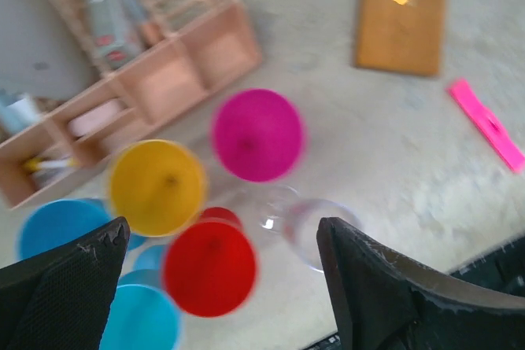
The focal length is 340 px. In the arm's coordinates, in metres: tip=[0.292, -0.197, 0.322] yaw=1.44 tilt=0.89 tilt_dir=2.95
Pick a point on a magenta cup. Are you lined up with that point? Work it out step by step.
Magenta cup: at (258, 126)
Spot straight below the gripper: (223, 198)
Gap right in the picture ≈ 0.031 m
Gap up in the picture ≈ 0.074 m
Picture right, in the arm's axes = (cos(yaw), sin(yaw)) = (cos(1.44), sin(1.44)) = (0.130, 0.991)
Picture up, in the arm's axes = (-sin(yaw), cos(yaw)) = (-0.991, 0.130)
Move = gap right * picture right + gap up * picture up = 0.031 * (0.130, 0.991) + 0.074 * (-0.991, 0.130) = (-0.069, 0.040) m
Goal = tip + move = (0.292, -0.197) + (-0.069, 0.040) = (0.223, -0.157) m
Length of the move = sqrt((-0.069)^2 + 0.040^2) = 0.080 m
Lined up (within 0.02 m)? 0.080 >= 0.02, so no
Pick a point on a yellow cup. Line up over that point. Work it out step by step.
Yellow cup: at (158, 175)
Spot straight below the gripper: (223, 198)
Gap right in the picture ≈ -0.064 m
Gap up in the picture ≈ 0.028 m
Picture right, in the arm's axes = (cos(yaw), sin(yaw)) = (cos(1.44), sin(1.44)) = (0.130, 0.991)
Picture up, in the arm's axes = (-sin(yaw), cos(yaw)) = (-0.991, 0.130)
Move = gap right * picture right + gap up * picture up = -0.064 * (0.130, 0.991) + 0.028 * (-0.991, 0.130) = (-0.036, -0.060) m
Goal = tip + move = (0.292, -0.197) + (-0.036, -0.060) = (0.256, -0.257) m
Length of the move = sqrt((-0.036)^2 + (-0.060)^2) = 0.070 m
Lined up before the move (within 0.02 m)? 0.070 >= 0.02, so no
